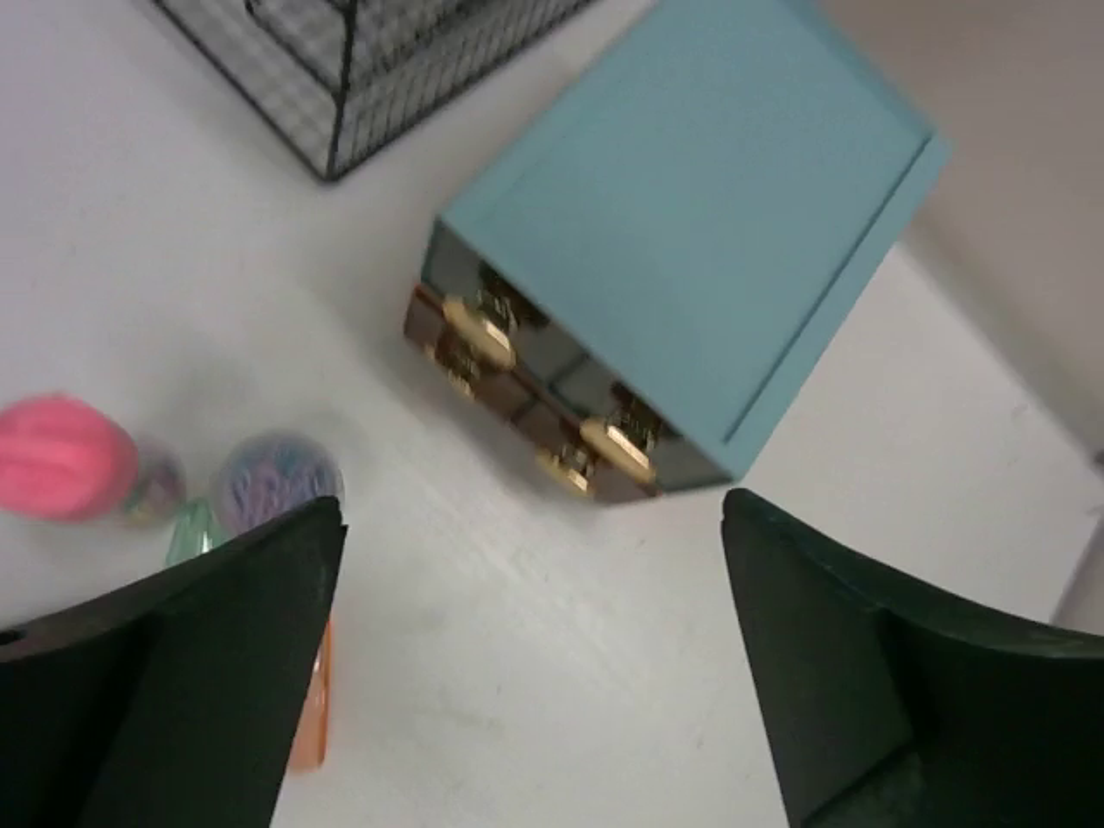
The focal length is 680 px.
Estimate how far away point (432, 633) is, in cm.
37.1
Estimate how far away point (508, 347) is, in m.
0.287
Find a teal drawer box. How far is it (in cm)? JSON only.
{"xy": [668, 249], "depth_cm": 29.1}
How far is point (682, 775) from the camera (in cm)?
39.7
